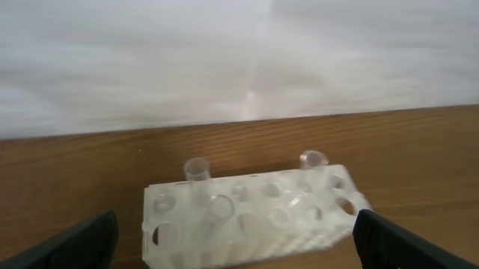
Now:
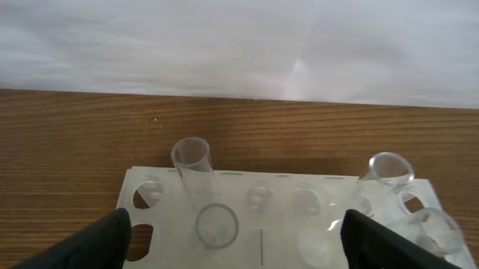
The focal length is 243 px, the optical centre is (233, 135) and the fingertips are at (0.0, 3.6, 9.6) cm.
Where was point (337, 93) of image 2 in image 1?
[281, 111]
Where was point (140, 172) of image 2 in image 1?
[155, 188]
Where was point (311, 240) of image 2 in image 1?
[277, 214]
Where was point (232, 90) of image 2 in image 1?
[200, 118]
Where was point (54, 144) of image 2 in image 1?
[50, 184]
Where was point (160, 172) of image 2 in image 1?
[169, 186]
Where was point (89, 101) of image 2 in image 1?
[75, 143]
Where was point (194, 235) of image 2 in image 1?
[202, 222]
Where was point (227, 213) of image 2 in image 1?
[227, 200]
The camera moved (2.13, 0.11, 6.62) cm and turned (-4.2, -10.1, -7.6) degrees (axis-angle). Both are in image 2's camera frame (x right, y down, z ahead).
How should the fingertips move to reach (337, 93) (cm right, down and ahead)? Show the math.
Same point in image 1: (281, 111)
Lens distortion: small
Corrected for the turn = (281, 111) rotated by (4.2, 10.1, 7.6) degrees = (332, 101)
Parallax in y = 101 - 93 = 8 px, too small to triangulate
Estimated depth ≈ 29.5 cm
Right of the camera = (x - centre x) · depth / focal length = (337 - 233) · 29.5 / 243 = 12.6 cm
Down from the camera = (y - centre y) · depth / focal length = (93 - 135) · 29.5 / 243 = -5.1 cm
From the fingertips = (right, down, depth) - fingertips = (12.6, -5.1, 29.5) - (0.0, 3.6, 9.6) = (12.6, -8.7, 19.9) cm
Would closing now pinch that exact spot? no
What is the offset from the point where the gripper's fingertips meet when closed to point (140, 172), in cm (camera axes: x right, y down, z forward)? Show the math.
Same point in image 1: (155, 188)
Lens distortion: small
Corrected for the turn = (155, 188) rotated by (4.2, 10.1, 7.6) degrees = (196, 160)
Parallax in x = 196 - 140 = 56 px
Pixels from centre = 196 - 233 = -37 px
Depth = (focal length · move right - pixels from centre · move ahead) / parallax = (243 · 2.13 - (-37) · 6.62) / 56 = (517.59 - (-244.94)) / 56 = 762.53 / 56 = 13.6 cm
Right of the camera = (x - centre x) · depth / focal length = (140 - 233) · 13.6 / 243 = -5.2 cm
Down from the camera = (y - centre y) · depth / focal length = (172 - 135) · 13.6 / 243 = 2.1 cm
From the fingertips = (right, down, depth) - fingertips = (-5.2, 2.1, 13.6) - (0.0, 3.6, 9.6) = (-5.2, -1.5, 4.0) cm
Would closing now pinch that exact spot? no
